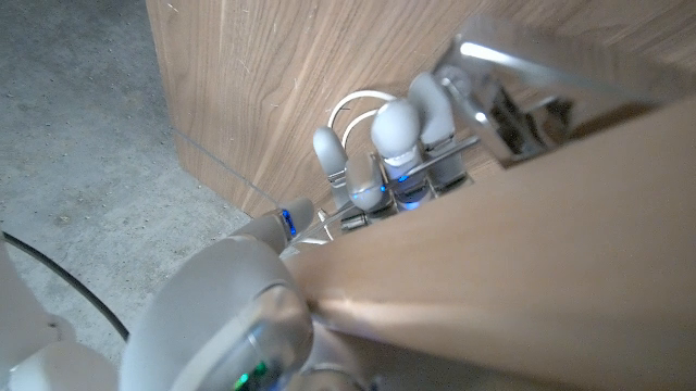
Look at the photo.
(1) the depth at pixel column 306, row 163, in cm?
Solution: Around 43.3 cm.
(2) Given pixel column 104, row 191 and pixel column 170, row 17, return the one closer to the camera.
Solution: Pixel column 170, row 17.
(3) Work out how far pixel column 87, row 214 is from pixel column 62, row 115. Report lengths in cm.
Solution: Around 26.4 cm.
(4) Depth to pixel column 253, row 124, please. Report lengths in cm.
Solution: Around 41.5 cm.
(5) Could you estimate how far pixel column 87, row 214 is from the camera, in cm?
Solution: Around 62.2 cm.
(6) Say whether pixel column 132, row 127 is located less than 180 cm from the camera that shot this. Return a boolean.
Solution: True
